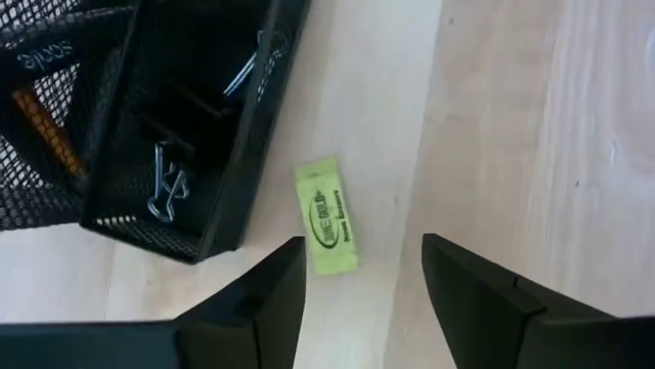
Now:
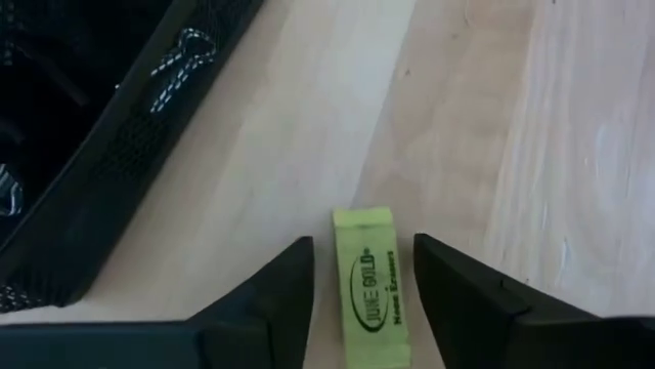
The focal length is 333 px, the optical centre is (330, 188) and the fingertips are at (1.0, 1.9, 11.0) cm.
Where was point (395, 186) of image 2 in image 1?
[453, 124]
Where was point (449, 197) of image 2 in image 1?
[501, 125]
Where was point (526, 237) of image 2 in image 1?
[575, 146]
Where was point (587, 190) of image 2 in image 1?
[637, 93]
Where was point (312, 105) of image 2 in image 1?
[373, 69]
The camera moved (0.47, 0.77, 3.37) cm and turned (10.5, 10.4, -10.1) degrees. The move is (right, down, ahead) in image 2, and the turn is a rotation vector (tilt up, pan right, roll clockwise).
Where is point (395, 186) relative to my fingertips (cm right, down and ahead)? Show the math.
In image 1: (453, 124)
Lens distortion: small
With the camera's turn undone = (453, 124) rotated by (-10.5, -10.4, 10.1) degrees = (390, 203)
Disparity in y = 203 - 186 = 17 px
Pixels from centre = 203 - 188 = 15 px
Depth = (focal length * move down - pixels from centre * move ahead) / disparity = (333 * 0.77 - 15 * 3.37) / 17 = (256.41 - 50.55) / 17 = 205.86 / 17 = 12.1 cm
Right of the camera = (x - centre x) * depth / focal length = (395 - 330) * 12.1 / 333 = 2.4 cm
Down from the camera = (y - centre y) * depth / focal length = (186 - 188) * 12.1 / 333 = -0.1 cm
Offset = (right, down, depth) - fingertips = (2.4, -0.1, 12.1) - (1.0, 1.9, 11.0) = (1.4, -2.0, 1.1) cm
Between the fingers? no
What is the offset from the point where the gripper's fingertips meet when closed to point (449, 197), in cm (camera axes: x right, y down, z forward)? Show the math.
In image 1: (501, 125)
Lens distortion: small
With the camera's turn undone = (501, 125) rotated by (-10.5, -10.4, 10.1) degrees = (432, 212)
Disparity in x = 432 - 449 = -17 px
Pixels from centre = 432 - 330 = 102 px
Depth = (focal length * move right - pixels from centre * move ahead) / disparity = (333 * 0.47 - 102 * 3.37) / (-17) = (156.51 - 343.74) / (-17) = -187.23 / (-17) = 11.0 cm
Right of the camera = (x - centre x) * depth / focal length = (449 - 330) * 11.0 / 333 = 3.9 cm
Down from the camera = (y - centre y) * depth / focal length = (197 - 188) * 11.0 / 333 = 0.3 cm
Offset = (right, down, depth) - fingertips = (3.9, 0.3, 11.0) - (1.0, 1.9, 11.0) = (2.9, -1.6, 0.0) cm
Between the fingers? maybe
